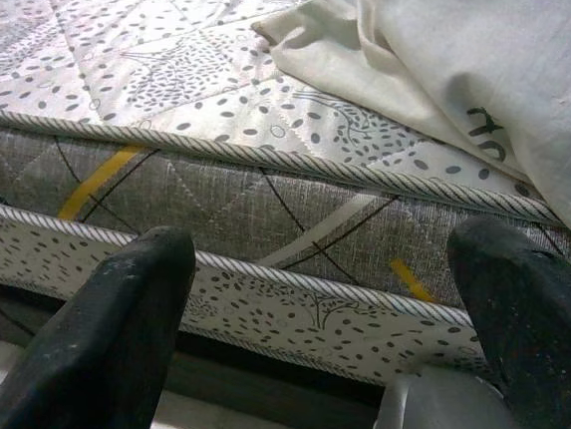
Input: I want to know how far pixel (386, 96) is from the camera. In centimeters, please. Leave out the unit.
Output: 24.1
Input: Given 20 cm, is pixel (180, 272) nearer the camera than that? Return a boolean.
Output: true
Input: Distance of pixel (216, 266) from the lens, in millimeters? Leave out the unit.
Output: 261
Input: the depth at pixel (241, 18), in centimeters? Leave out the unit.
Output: 34.7
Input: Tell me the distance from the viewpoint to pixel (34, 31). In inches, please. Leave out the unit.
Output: 14.3
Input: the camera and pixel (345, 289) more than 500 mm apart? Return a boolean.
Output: false
